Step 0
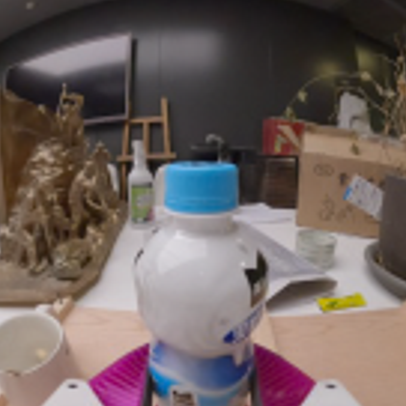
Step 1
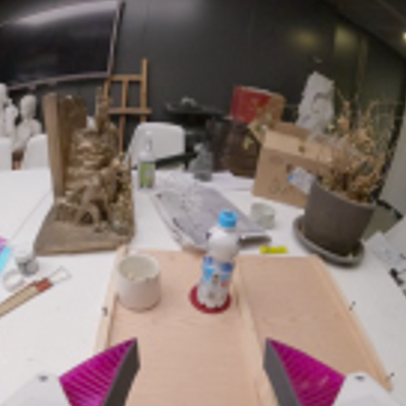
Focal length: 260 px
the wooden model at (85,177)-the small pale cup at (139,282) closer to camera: the small pale cup
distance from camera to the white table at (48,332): 382 millimetres
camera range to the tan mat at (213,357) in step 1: 400 millimetres
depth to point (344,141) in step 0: 653 millimetres
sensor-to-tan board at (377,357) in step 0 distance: 219 millimetres
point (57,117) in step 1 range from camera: 581 millimetres
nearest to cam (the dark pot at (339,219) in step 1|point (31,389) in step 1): point (31,389) in step 1
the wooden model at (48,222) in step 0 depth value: 377 millimetres
